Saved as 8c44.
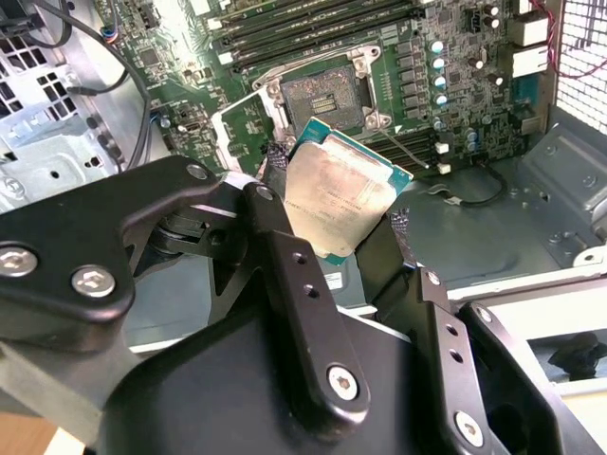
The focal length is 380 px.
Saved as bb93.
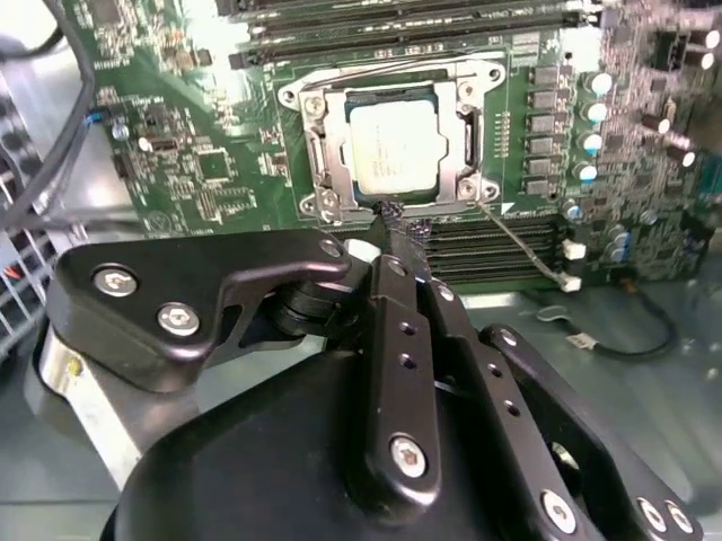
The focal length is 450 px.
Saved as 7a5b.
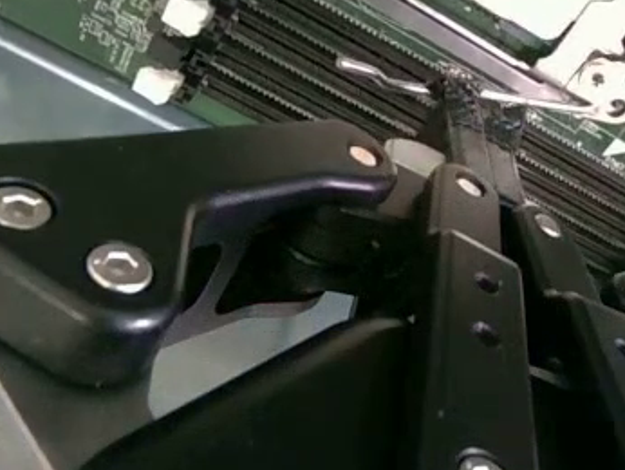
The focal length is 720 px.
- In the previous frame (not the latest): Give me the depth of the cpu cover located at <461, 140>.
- Approx. 20.9cm
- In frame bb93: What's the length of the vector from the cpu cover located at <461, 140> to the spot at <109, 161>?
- Approx. 18.9cm
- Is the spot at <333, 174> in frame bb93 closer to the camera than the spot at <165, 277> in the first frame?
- Yes
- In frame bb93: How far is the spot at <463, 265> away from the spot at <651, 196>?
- Approx. 10.0cm
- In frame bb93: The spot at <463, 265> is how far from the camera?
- Approx. 24.8cm
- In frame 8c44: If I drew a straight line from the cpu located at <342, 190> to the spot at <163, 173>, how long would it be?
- Approx. 6.7cm
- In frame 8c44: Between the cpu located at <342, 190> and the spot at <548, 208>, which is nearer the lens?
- The cpu located at <342, 190>
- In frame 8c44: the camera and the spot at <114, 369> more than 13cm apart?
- No
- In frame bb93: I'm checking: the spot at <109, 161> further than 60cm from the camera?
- No
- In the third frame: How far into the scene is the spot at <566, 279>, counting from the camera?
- Approx. 10.5cm
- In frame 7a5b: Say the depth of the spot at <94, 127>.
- Approx. 18.6cm
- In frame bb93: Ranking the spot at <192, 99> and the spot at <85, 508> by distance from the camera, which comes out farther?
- The spot at <192, 99>
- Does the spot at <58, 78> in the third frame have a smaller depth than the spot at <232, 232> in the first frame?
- No
